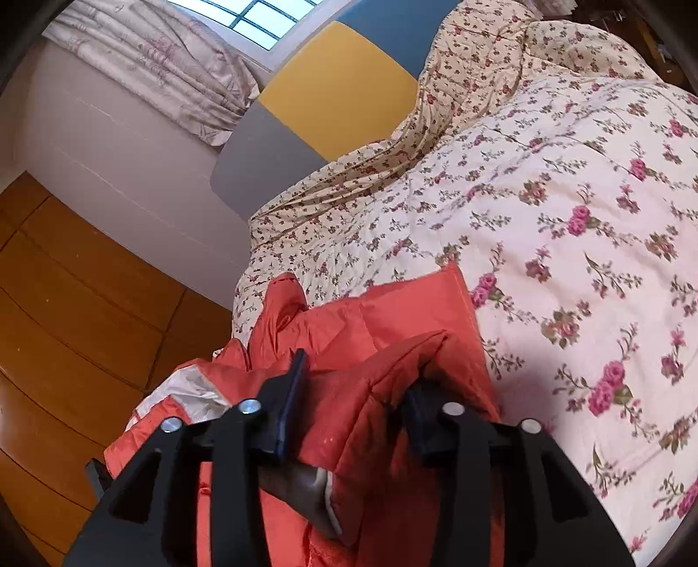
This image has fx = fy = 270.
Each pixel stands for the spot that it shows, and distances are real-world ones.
Checking: how far is the point at 364,443 from the point at 280,397? Use a full sentence.
Answer: The estimated distance from the point at 280,397 to the point at 364,443 is 32 mm.
More than 70 mm between the camera and the point at 436,394?
Answer: Yes.
Now find how far the point at 288,416 is from the point at 524,167. Use a full sentence.
Answer: The Euclidean distance from the point at 524,167 to the point at 288,416 measures 272 mm.
Tell me: the point at 288,416 or the point at 524,167, which is nearer the camera? Use a full sentence.
Answer: Of the point at 524,167 and the point at 288,416, the one nearer the lens is the point at 288,416.
Say how much deeper the point at 245,117 sits than the point at 364,443. Use a full sentence.
Answer: The depth of the point at 245,117 exceeds that of the point at 364,443 by 647 mm.
How far is the point at 245,117 located from the point at 436,394? Use a full sentence.
Answer: The vector from the point at 245,117 to the point at 436,394 has a length of 976 mm.
Camera distance of the point at 232,424? Use a full sentence.
Answer: From where the picture was taken, the point at 232,424 is about 66 mm away.
Are the camera and the point at 280,397 less than 200 mm apart?
Answer: Yes.
